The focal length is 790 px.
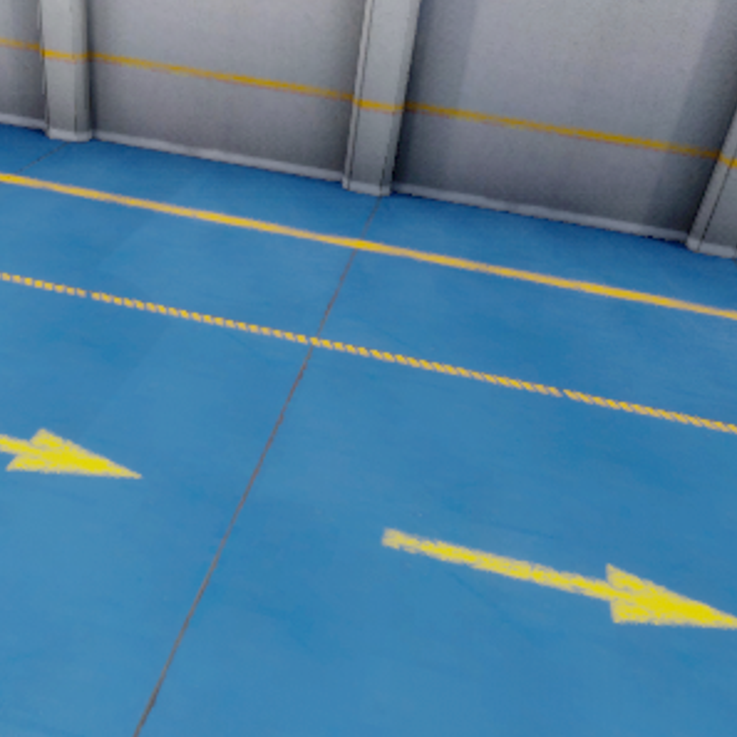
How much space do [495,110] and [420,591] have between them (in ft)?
20.3

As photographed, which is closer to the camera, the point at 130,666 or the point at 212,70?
the point at 130,666

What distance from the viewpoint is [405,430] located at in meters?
5.67

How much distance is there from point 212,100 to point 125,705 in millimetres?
7543

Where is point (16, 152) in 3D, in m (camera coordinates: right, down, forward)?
(-4.26, -2.60, 9.13)

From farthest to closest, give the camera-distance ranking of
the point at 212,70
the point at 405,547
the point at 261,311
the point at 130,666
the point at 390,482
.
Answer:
the point at 212,70, the point at 261,311, the point at 390,482, the point at 405,547, the point at 130,666

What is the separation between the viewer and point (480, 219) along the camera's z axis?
922 cm

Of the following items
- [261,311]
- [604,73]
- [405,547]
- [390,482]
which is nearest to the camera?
[405,547]

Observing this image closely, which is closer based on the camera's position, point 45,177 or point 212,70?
point 45,177

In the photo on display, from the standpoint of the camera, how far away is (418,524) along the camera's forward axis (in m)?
4.90

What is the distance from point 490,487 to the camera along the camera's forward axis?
17.4ft

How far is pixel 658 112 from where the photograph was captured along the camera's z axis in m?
8.72

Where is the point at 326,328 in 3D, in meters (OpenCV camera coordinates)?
(-0.38, -0.34, 6.69)

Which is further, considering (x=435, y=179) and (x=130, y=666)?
(x=435, y=179)

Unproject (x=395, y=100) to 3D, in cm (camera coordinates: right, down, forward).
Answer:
(27, -300, 883)

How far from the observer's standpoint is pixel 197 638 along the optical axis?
13.0 ft

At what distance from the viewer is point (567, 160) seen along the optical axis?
9.13m

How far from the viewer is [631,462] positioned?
5.75 m

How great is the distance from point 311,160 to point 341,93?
890 millimetres

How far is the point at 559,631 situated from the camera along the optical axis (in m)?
4.40

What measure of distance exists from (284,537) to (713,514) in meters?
2.82

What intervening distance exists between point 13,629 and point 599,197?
25.3 feet

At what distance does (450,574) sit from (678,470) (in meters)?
2.09
